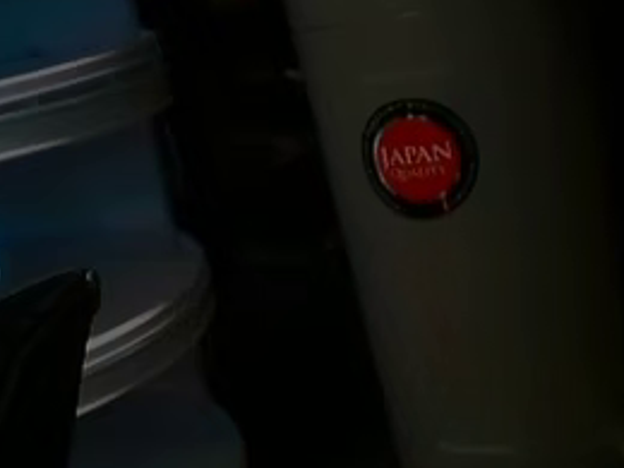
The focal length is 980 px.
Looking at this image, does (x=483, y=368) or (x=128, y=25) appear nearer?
(x=483, y=368)

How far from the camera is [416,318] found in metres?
0.39

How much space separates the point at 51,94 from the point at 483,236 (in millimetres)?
165

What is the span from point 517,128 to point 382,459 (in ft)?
0.61

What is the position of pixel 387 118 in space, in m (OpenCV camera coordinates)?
(0.028, -0.044, 0.360)

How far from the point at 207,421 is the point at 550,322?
189 mm

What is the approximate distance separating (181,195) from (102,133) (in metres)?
0.15

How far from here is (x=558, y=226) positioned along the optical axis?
369 mm

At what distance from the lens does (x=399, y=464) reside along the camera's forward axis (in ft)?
1.47

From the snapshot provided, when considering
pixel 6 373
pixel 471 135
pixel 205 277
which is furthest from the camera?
pixel 205 277

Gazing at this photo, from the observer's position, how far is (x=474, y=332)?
15.03 inches

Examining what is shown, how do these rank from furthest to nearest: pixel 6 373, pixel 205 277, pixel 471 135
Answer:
1. pixel 205 277
2. pixel 471 135
3. pixel 6 373

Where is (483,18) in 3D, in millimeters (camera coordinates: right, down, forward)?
(61, -77, 342)

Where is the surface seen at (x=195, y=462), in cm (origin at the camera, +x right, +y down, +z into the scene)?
(-5.4, 10.4, 45.7)

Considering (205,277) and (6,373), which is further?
(205,277)

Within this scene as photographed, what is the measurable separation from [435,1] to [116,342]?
169 millimetres

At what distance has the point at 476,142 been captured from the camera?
35.3 cm

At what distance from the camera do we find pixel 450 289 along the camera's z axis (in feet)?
1.24

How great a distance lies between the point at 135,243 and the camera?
1.536 feet

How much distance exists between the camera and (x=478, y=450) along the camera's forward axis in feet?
1.32

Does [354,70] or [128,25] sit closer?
[354,70]

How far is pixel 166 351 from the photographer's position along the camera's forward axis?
38.1 centimetres

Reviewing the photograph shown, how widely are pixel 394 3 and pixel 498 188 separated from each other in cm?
7.8
